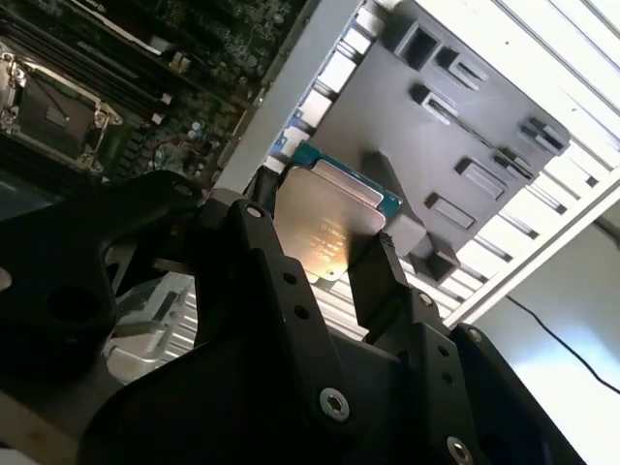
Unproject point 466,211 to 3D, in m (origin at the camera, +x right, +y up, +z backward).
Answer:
(0.172, 0.022, -0.418)

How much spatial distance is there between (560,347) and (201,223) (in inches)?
24.67

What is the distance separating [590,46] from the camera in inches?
13.59

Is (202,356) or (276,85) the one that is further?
(276,85)

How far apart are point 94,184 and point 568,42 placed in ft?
1.54

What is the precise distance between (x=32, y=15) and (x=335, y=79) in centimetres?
25.5

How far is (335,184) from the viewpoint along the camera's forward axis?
0.442 ft

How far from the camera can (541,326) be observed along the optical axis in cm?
53.2

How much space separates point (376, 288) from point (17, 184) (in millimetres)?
407

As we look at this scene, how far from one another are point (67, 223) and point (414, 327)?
3.30 inches

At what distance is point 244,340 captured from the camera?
3.07 inches

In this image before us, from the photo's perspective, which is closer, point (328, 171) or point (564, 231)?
point (328, 171)

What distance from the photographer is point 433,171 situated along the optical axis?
396mm

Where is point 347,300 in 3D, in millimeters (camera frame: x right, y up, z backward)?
(49, -89, -497)

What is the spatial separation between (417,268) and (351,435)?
382 millimetres

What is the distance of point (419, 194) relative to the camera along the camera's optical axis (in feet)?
1.34

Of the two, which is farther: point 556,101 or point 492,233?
point 492,233

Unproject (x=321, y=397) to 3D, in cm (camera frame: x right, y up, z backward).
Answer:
(0.2, -2.7, -6.1)

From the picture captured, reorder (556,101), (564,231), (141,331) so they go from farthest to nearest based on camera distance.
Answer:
(564,231) > (556,101) > (141,331)

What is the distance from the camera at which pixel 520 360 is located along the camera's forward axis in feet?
1.87

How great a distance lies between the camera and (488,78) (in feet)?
1.15

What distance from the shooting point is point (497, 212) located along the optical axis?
1.382ft

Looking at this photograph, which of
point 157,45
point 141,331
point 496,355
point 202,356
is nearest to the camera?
point 202,356
